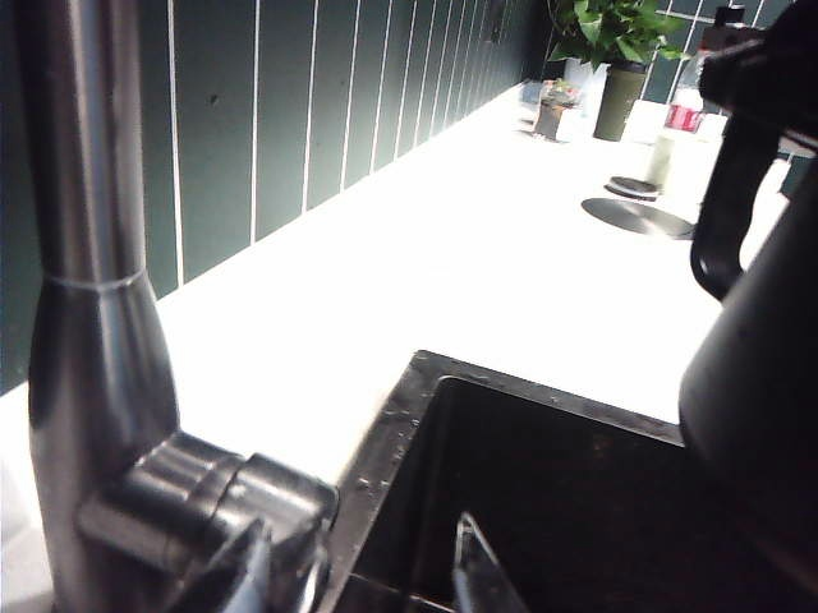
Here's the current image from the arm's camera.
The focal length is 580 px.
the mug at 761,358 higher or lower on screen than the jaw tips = higher
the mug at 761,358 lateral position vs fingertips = 3in right
